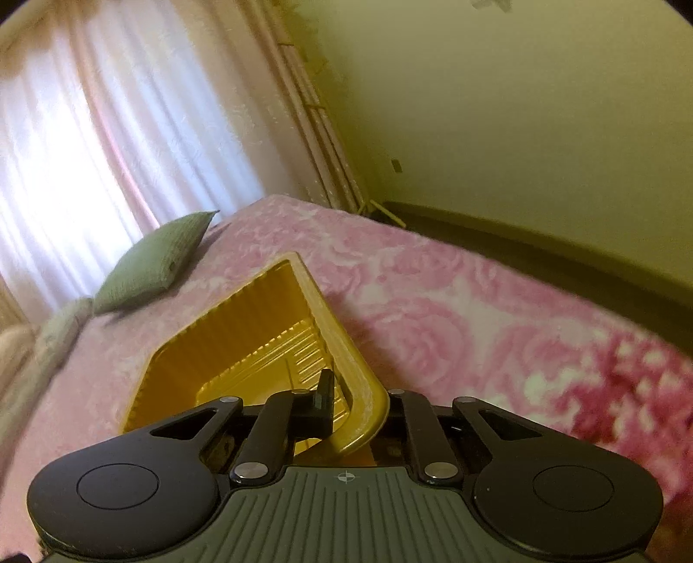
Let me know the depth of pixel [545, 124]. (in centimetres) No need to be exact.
Its depth is about 83 cm.
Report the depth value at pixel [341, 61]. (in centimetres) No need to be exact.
That's 156 cm.
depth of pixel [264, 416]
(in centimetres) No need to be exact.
That's 8 cm.
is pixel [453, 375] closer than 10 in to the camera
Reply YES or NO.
YES
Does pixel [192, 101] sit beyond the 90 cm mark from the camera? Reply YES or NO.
YES
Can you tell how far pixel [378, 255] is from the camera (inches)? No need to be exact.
16 in or so.
